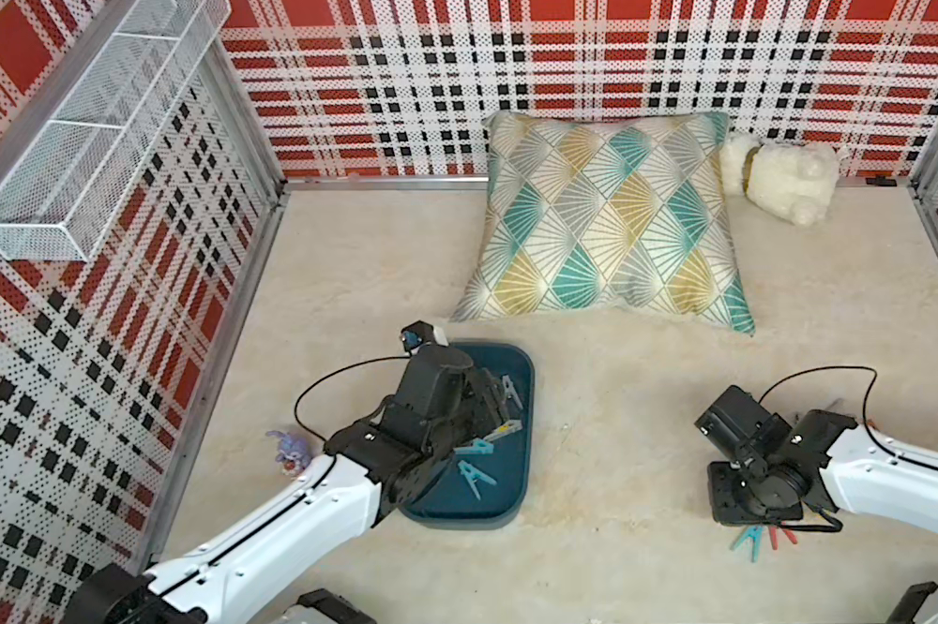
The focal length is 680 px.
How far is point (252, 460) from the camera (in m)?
0.906
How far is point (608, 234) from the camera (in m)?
0.955
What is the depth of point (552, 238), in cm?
96.2
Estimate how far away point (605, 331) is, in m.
1.042
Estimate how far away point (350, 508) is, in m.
0.548
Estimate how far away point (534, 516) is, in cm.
85.8
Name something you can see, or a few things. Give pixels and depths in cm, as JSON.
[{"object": "patterned teal gold pillow", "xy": [583, 216], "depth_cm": 96.4}, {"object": "white plush teddy bear", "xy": [779, 184], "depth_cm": 112.9}]
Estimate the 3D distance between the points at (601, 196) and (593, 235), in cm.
6.7
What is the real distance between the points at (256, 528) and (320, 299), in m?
0.622
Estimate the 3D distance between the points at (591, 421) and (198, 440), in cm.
54.1
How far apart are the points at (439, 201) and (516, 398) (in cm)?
41.8
